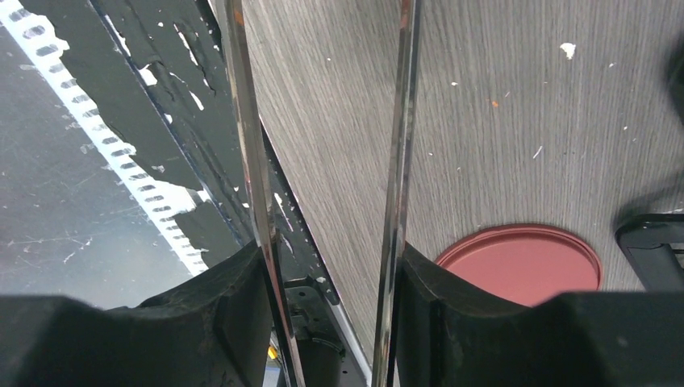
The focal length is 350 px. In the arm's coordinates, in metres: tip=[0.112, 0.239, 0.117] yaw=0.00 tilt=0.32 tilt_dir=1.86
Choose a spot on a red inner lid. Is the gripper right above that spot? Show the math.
Red inner lid: at (528, 262)
Going straight down, the gripper lands at: (347, 138)
Error right in the image: about 0.147 m
Error up in the image: about -0.097 m
Image right, in the arm's axes = (cos(yaw), sin(yaw)) = (cos(0.00), sin(0.00)) = (1.000, 0.000)
Image up, in the arm's axes = (-sin(yaw), cos(yaw)) = (0.000, 1.000)
Move = error right * image right + error up * image up = 0.147 * (1.000, 0.000) + (-0.097) * (0.000, 1.000) = (0.147, -0.097) m
Goal = tip + move = (0.112, 0.239) + (0.147, -0.097) = (0.259, 0.142) m
Distance to move = sqrt(0.147^2 + (-0.097)^2) = 0.176 m
Lined up (within 0.02 m)? 0.176 >= 0.02, so no
